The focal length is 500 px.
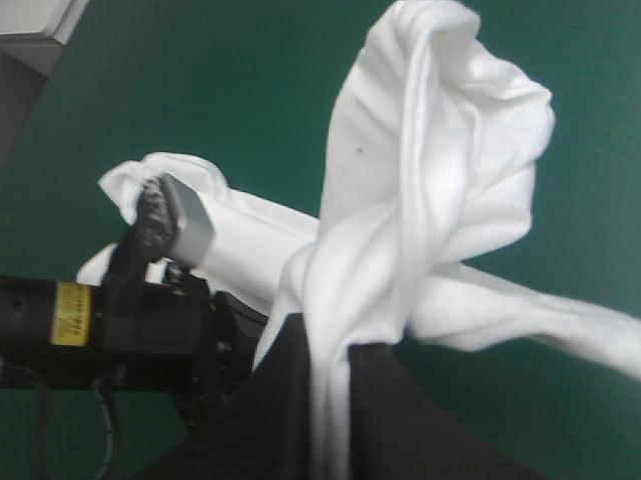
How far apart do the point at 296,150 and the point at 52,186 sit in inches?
14.72

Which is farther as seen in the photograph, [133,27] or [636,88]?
[133,27]

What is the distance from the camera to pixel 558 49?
345mm

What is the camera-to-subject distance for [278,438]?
0.232 feet

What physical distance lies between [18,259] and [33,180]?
114 millimetres

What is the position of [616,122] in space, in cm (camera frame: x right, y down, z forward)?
(18.4, -7.3, 31.0)

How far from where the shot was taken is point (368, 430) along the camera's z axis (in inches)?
2.92

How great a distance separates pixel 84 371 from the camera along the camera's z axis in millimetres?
253

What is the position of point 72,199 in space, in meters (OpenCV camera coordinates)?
(-0.299, -0.049, 0.601)

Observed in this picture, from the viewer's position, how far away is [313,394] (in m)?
0.10

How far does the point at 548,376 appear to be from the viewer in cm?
28.6

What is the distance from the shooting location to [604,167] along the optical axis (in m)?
0.30

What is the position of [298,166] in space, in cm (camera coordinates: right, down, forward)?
(-1.9, -6.5, 43.3)

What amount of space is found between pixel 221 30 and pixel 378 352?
54.9 cm

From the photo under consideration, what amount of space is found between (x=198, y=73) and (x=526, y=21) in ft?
1.15

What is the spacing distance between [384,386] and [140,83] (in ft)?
2.02

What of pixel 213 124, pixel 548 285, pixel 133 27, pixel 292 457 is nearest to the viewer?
pixel 292 457

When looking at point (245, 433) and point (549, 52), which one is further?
point (549, 52)

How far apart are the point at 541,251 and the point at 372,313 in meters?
0.23

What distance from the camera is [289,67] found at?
1.580 ft

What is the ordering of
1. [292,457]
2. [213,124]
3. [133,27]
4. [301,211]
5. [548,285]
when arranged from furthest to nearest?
[133,27], [213,124], [301,211], [548,285], [292,457]

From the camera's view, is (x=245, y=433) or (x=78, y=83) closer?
(x=245, y=433)

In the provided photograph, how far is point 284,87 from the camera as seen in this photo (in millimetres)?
476
